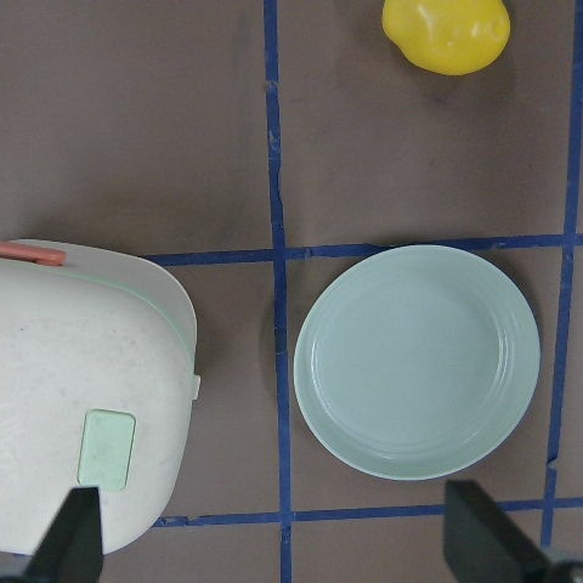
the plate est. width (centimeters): 20
